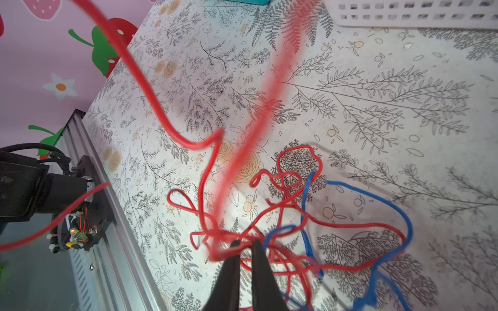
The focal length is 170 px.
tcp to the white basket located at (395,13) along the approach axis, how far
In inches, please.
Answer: 4.8in
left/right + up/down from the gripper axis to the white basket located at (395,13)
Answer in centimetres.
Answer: right by 13.2cm, then up by 12.0cm
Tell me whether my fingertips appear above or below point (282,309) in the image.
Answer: above
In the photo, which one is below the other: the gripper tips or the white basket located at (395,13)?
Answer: the gripper tips
